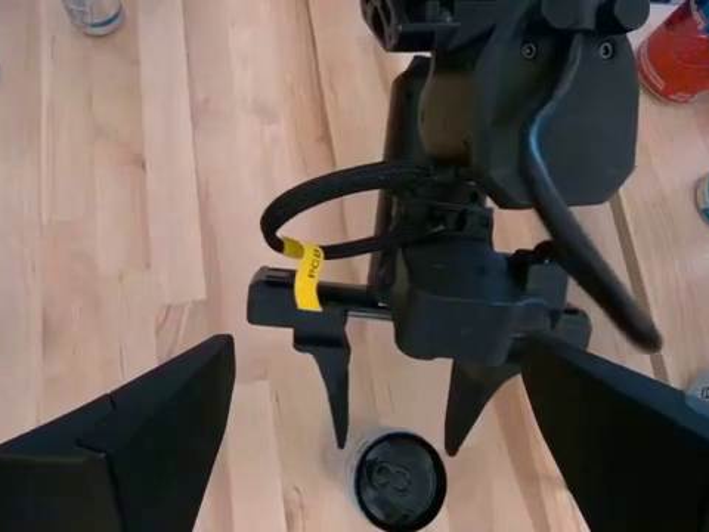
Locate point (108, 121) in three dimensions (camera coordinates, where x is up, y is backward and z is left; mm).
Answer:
(139, -453, 238)

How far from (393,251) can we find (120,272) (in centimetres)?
29.1

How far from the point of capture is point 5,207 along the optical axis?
0.413 meters

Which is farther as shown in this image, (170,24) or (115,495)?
(170,24)

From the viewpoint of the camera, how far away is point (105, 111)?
45.5cm

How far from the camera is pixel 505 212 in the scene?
0.508 meters

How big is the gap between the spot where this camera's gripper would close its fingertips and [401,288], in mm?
91

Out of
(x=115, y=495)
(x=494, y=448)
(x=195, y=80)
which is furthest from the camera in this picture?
(x=195, y=80)

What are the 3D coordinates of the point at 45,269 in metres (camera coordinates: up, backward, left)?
(-0.003, -0.406, 0.271)

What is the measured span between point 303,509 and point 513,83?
14.40 inches

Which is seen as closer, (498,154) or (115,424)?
(115,424)

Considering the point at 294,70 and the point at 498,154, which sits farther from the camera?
the point at 294,70

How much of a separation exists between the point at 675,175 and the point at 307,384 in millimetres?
342

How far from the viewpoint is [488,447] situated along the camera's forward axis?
43.9 cm

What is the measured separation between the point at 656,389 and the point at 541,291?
0.122 metres

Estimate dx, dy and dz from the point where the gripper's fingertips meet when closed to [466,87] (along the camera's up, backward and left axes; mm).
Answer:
(82, -61, -33)

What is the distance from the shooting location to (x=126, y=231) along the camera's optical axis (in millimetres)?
428

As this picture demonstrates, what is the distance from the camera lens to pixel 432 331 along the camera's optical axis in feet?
0.625

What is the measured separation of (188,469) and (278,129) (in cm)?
44.3

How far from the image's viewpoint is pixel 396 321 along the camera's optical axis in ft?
0.658

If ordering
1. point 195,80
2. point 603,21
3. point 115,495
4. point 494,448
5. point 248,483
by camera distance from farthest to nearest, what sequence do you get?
point 195,80
point 494,448
point 248,483
point 603,21
point 115,495

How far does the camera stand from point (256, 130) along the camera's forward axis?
48.0cm

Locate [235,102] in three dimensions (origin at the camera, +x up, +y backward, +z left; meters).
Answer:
(0.166, -0.484, 0.122)

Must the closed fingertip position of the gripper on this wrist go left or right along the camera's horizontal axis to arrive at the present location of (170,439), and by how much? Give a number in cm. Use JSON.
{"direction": "left", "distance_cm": 3.5}

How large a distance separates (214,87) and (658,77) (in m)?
0.394

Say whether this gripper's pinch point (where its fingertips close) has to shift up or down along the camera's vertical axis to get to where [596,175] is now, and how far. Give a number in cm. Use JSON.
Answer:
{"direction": "up", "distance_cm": 5.0}

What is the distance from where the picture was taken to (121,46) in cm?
47.7
